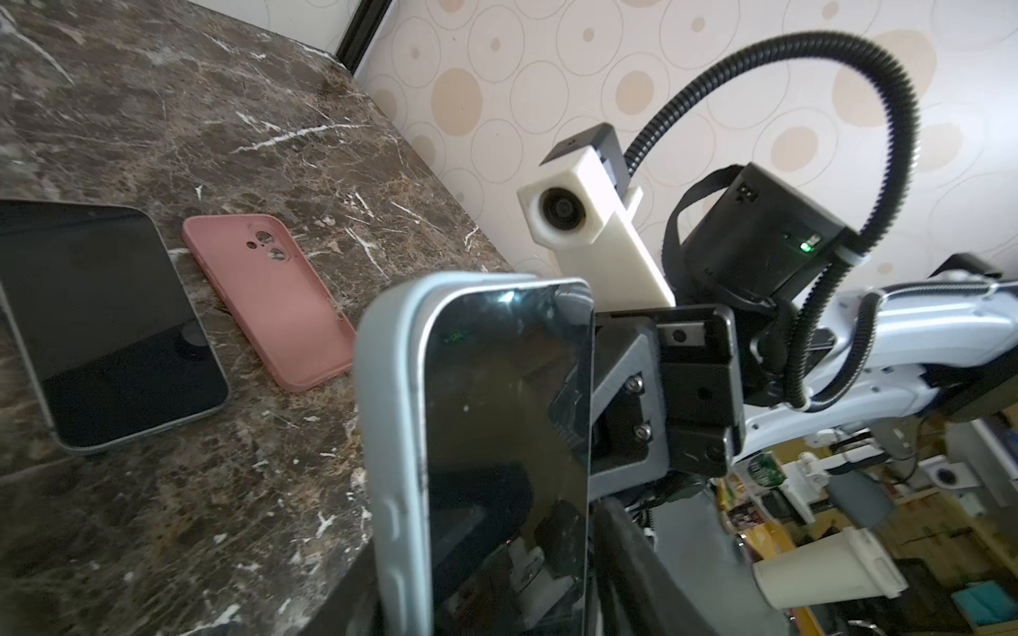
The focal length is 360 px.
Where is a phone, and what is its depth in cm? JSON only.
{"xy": [125, 372], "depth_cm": 19.4}
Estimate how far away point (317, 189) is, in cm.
39.8
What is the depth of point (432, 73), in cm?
66.6
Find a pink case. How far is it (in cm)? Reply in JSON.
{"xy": [256, 266], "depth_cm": 28.9}
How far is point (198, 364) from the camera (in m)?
0.219
